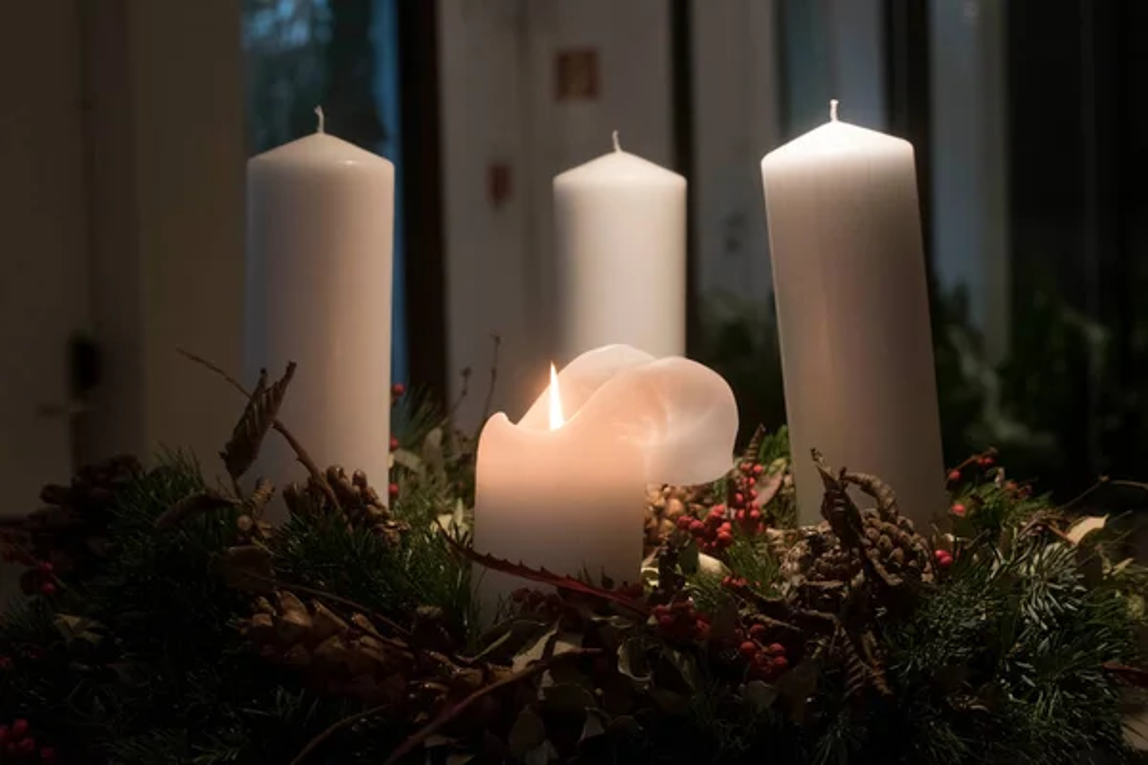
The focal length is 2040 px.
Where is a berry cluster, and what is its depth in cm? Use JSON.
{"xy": [747, 498], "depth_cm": 103.6}
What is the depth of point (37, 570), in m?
0.983
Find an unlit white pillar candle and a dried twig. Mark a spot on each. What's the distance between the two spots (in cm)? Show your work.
Unlit white pillar candle: pixel (854, 312), depth ~ 97.5 cm
Dried twig: pixel (544, 576), depth ~ 85.9 cm
Difference in the image plane ~ 18.6 cm
Depth difference = 97.5 - 85.9 = 11.6 cm
Total distance = sqrt(difference in the image plane**2 + depth difference**2) = sqrt(18.6**2 + 11.6**2) = 21.9 cm
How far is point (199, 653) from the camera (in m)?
0.900
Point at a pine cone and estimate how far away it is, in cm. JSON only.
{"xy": [330, 649], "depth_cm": 82.3}
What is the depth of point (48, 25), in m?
1.380
